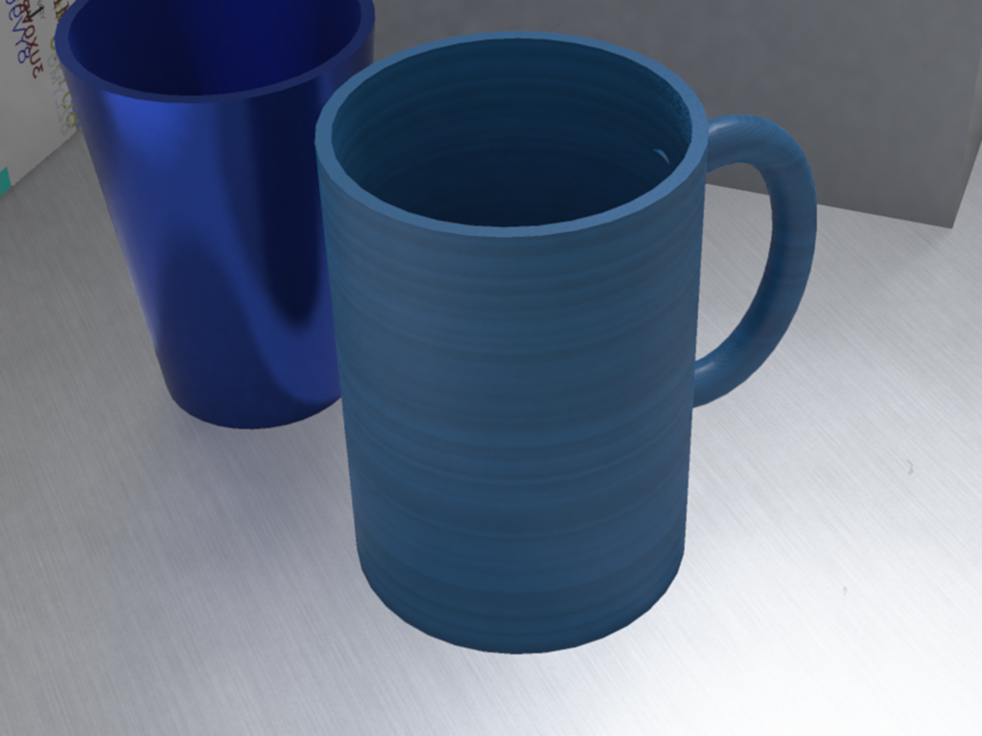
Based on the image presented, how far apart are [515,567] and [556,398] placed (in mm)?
44

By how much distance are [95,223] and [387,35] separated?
0.101 m

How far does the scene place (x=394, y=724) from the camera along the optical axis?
36.3 cm

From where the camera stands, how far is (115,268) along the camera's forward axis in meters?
0.490

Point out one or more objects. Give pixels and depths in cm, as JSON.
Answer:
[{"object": "mug", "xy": [533, 332], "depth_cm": 32.4}]

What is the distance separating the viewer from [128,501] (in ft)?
1.368

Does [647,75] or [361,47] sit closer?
[647,75]

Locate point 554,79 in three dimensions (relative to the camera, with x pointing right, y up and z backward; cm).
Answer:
(1.3, 6.0, -37.0)

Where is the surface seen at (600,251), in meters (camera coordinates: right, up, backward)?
(0.019, 0.021, -0.316)

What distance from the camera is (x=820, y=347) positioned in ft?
1.493

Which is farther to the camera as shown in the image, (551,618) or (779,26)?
(779,26)

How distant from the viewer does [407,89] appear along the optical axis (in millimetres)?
365

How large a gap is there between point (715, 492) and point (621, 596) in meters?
0.050

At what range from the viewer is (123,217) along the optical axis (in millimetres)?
401

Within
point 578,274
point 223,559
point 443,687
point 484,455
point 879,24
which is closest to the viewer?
point 578,274

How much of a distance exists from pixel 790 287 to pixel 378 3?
0.181 meters

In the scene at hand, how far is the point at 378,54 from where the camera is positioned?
530 millimetres

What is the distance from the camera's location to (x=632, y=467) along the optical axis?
1.161 feet
